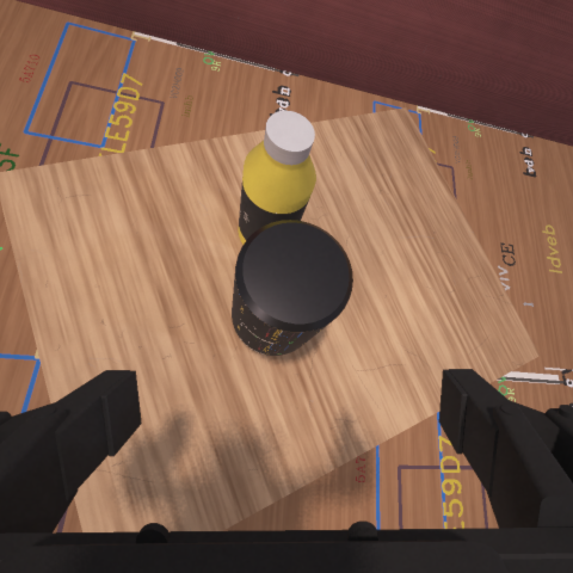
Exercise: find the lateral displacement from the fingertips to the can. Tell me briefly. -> Around 0.9 centimeters left.
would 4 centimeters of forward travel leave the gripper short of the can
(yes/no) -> Yes
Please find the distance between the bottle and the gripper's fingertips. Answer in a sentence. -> The fingertips are 15.7 centimeters from the bottle.
